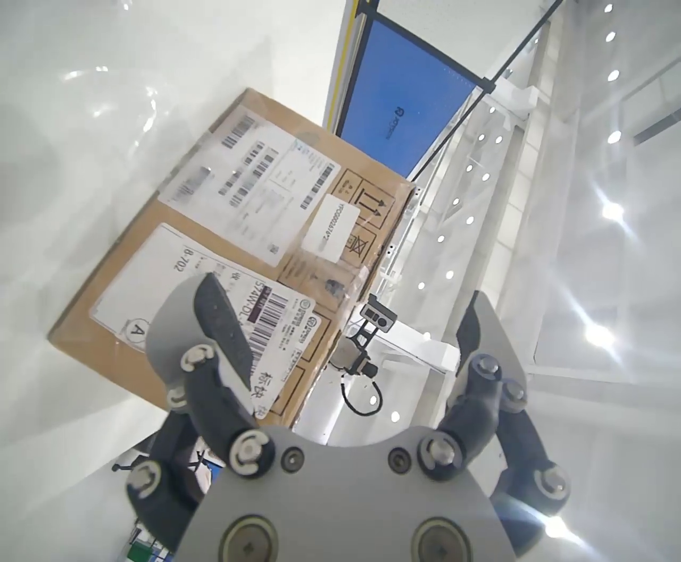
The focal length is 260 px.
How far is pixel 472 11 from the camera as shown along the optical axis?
1492 millimetres

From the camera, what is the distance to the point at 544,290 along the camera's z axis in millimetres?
4826

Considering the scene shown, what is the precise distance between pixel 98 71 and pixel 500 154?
747.2cm

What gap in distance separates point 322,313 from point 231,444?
0.115 meters

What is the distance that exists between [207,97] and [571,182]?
22.929ft

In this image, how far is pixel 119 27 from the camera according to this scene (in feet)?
0.315

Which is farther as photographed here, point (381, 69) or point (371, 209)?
point (381, 69)

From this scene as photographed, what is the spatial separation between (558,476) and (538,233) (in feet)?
21.956

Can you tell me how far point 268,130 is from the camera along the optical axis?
0.634 feet

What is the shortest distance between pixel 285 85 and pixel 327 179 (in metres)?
0.137

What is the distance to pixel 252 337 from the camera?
0.163 metres

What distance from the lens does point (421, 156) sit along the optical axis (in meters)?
2.675

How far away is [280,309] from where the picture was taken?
170 mm

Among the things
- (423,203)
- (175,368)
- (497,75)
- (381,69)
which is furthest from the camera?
(423,203)

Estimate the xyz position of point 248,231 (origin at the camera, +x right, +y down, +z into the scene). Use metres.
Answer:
(-0.069, -0.035, 0.177)

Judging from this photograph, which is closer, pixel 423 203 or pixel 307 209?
pixel 307 209

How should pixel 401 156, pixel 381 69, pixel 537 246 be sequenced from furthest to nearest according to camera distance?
pixel 537 246 > pixel 401 156 > pixel 381 69

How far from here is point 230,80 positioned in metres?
0.179

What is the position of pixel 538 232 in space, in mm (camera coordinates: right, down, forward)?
(4079, -1032, 5290)

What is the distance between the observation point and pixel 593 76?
16.058 ft

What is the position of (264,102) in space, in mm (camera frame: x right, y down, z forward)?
(-66, -143, 197)

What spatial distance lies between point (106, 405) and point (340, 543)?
33.6cm

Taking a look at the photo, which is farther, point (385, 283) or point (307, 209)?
point (385, 283)
